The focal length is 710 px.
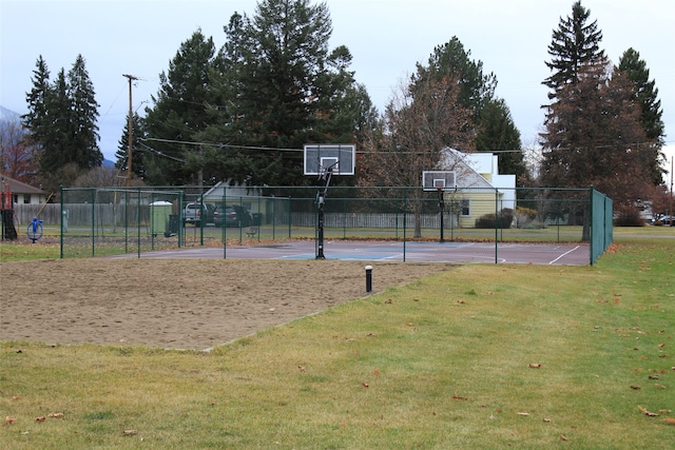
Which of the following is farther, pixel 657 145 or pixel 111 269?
pixel 657 145

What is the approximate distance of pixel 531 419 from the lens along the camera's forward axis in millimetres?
5797

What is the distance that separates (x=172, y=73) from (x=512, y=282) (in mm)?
55274

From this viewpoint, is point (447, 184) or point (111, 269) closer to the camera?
point (111, 269)

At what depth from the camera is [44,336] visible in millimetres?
9188

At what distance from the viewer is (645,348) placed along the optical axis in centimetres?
895

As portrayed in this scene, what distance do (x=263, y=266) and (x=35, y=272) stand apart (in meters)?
6.15

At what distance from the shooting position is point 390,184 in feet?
136

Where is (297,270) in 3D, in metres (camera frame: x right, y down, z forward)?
(-1.08, 1.24, 19.38)

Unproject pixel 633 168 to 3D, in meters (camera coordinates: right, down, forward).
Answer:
(15.18, -2.92, 36.47)

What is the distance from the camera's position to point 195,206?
48031 mm

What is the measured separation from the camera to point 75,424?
549cm

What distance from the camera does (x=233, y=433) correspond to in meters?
5.31

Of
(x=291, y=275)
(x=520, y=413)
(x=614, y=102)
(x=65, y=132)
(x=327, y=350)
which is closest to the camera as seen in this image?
(x=520, y=413)

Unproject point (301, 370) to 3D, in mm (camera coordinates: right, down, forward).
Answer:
(-375, 1498, 7316)

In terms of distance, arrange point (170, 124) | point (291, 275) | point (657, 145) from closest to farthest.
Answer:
point (291, 275) < point (657, 145) < point (170, 124)

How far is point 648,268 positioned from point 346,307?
13.4 meters

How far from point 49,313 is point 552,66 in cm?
6945

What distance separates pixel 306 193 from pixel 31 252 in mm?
24648

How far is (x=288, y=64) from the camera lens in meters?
53.2

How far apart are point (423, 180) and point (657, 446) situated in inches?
1266

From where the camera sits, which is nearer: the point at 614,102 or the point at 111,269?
the point at 111,269

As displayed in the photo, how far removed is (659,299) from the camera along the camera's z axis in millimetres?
13859
